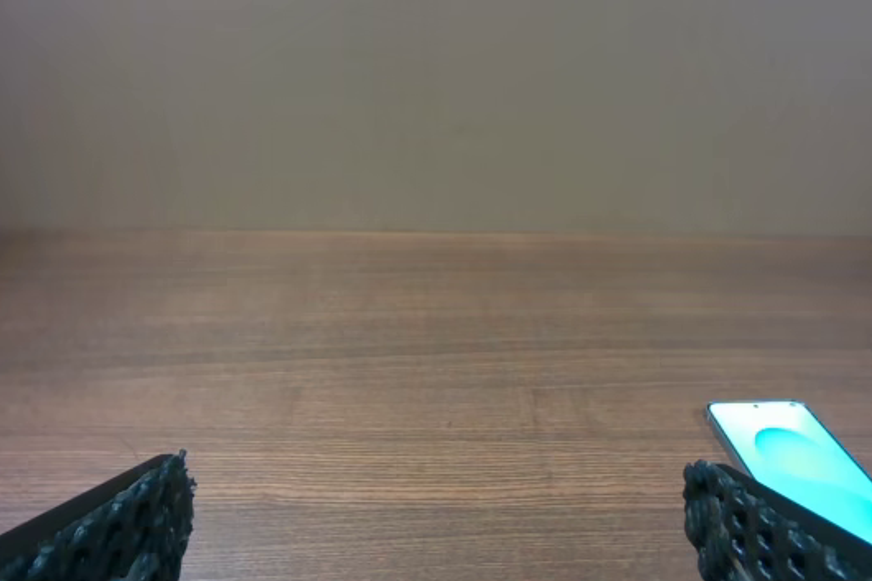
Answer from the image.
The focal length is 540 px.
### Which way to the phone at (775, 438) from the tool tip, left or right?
right

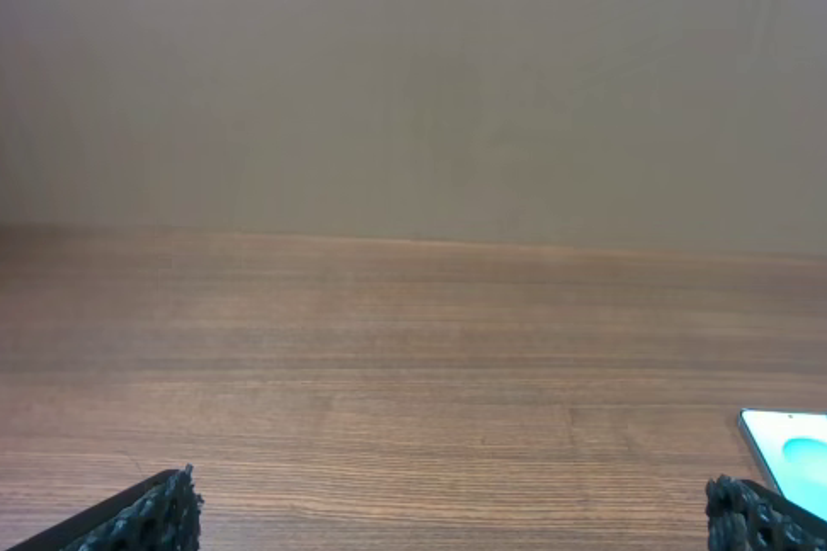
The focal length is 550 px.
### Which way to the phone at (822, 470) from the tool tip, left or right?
right

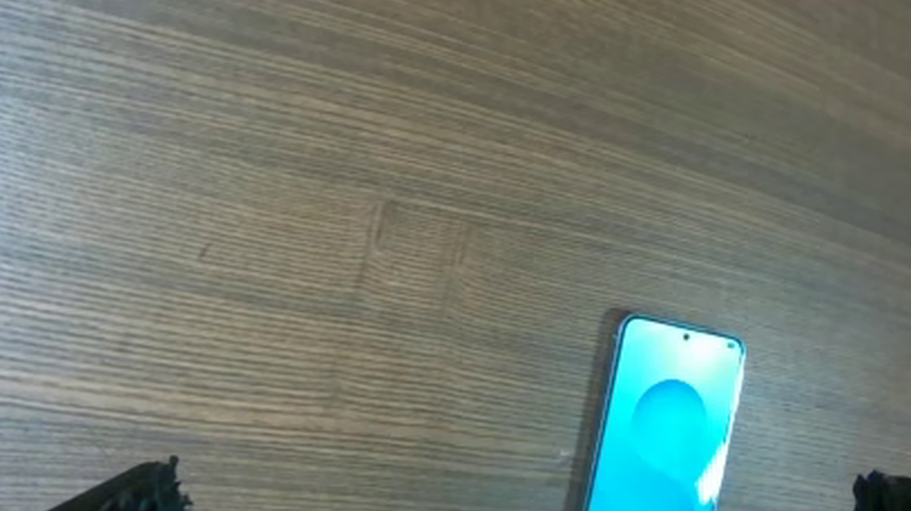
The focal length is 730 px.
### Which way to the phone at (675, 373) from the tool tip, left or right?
right

